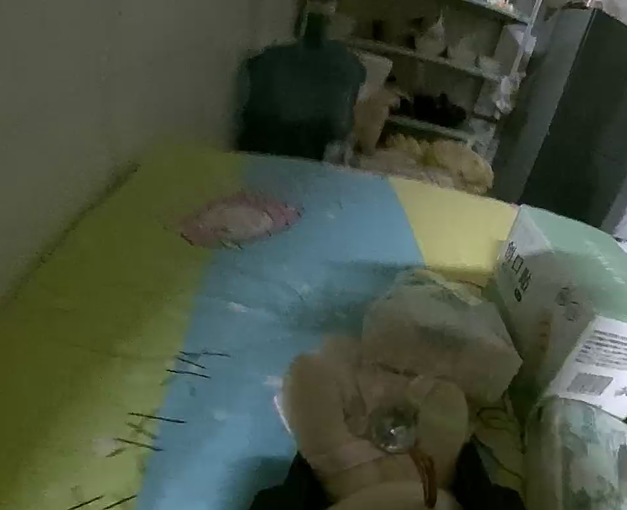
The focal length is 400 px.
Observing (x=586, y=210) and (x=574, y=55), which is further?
(x=586, y=210)

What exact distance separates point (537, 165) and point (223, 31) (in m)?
1.648

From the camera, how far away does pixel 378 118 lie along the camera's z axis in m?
1.314

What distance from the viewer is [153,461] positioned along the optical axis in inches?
4.66

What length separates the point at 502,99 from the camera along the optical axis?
1684 mm

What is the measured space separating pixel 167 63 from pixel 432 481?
1.505 feet

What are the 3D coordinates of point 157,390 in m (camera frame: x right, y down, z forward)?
(-0.064, 0.050, 0.145)

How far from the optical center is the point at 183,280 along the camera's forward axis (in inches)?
8.13

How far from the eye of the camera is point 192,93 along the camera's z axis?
1.663 ft

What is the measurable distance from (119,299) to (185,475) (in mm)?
106

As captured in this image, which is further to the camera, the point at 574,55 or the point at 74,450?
the point at 574,55

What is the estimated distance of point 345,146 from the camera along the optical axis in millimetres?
947

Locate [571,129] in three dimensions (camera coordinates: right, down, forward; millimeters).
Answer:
(1166, -677, 1575)

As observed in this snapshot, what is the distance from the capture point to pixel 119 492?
0.349 feet

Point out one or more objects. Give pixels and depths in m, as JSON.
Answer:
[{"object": "pale green box", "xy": [583, 312], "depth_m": 0.118}, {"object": "beige teddy bear", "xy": [381, 417], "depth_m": 0.099}, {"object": "colourful mat", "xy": [67, 365], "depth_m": 0.150}]

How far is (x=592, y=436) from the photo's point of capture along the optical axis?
0.363 feet

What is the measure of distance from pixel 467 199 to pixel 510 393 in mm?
241

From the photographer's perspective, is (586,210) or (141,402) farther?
(586,210)
